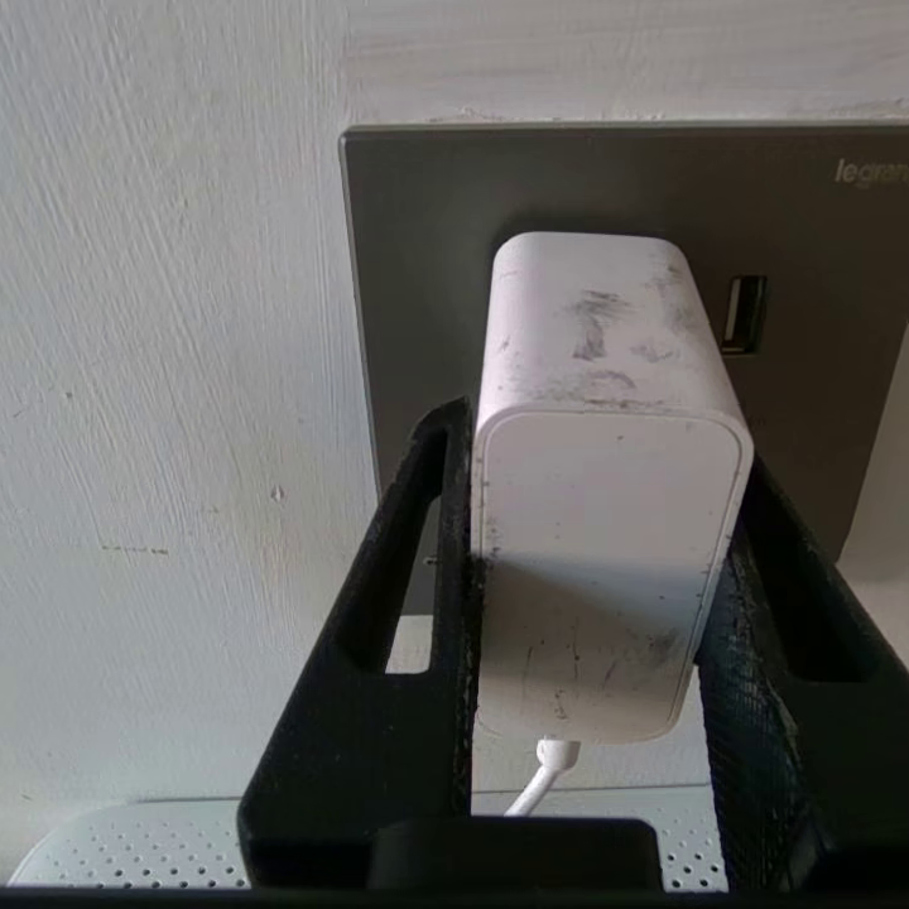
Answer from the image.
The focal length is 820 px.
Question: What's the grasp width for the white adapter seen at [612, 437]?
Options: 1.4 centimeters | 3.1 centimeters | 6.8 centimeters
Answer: 3.1 centimeters

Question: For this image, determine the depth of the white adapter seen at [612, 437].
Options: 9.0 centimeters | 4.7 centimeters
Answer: 9.0 centimeters

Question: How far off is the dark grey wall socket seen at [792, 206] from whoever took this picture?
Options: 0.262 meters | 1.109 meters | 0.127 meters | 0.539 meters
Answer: 0.127 meters

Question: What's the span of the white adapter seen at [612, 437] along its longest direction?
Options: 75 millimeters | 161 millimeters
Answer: 75 millimeters

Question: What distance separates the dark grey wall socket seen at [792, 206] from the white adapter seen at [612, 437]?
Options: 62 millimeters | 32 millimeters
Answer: 62 millimeters

